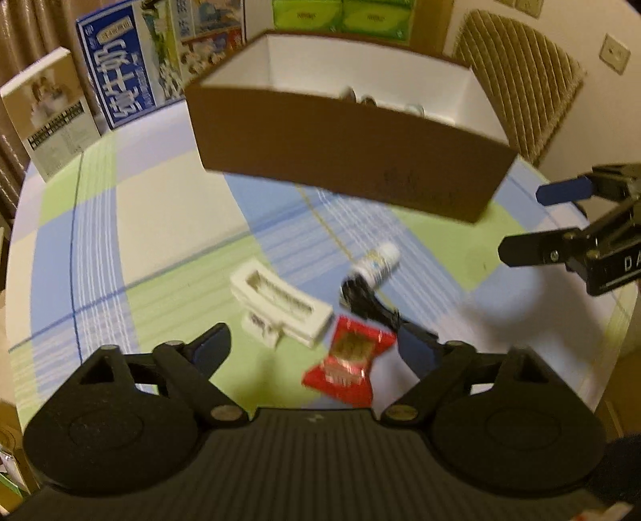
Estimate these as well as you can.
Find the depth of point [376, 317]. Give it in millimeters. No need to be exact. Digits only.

239

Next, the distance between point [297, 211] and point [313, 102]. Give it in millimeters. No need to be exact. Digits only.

120

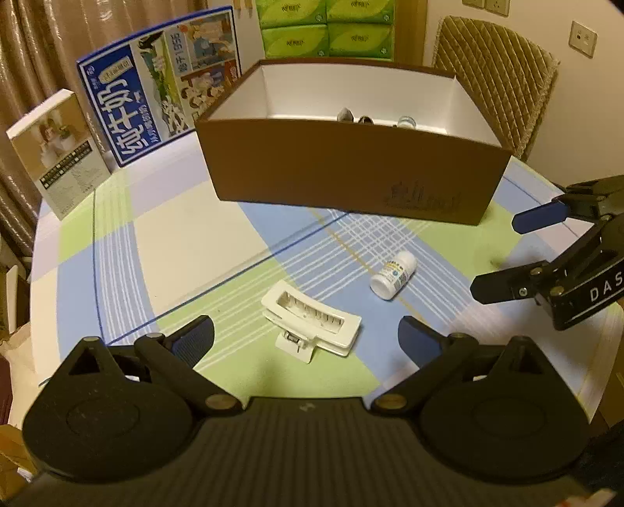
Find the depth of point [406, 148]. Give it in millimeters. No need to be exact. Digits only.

262

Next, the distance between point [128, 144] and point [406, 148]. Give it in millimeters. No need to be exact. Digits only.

466

